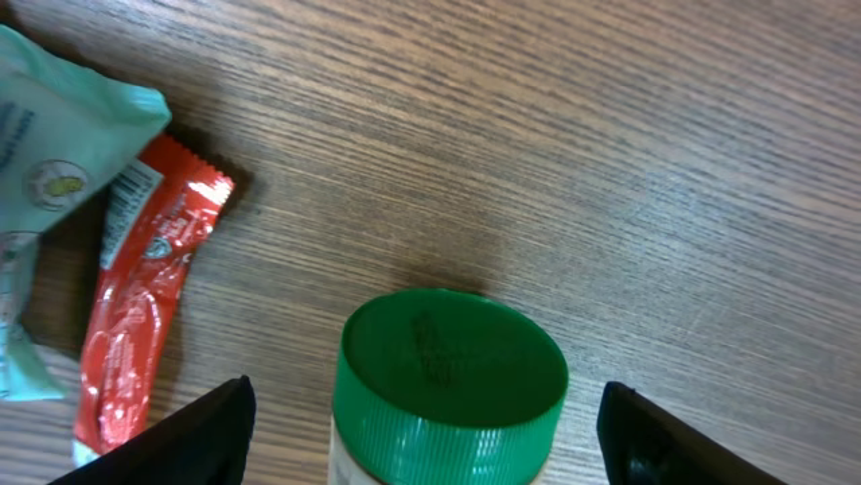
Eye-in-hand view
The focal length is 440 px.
[request] To drag the green ribbed lid away from the teal packet seen at (82, 120), should I pull it rightward in the picture?
[reply] yes
[request] Tallying items from right to left across the image, does the green ribbed lid get tallied before the teal packet seen at (82, 120)?
[reply] yes
[request] If objects in the photo were listed from top to bottom, which of the green ribbed lid or the teal packet seen at (82, 120) would come later?
[reply] the green ribbed lid
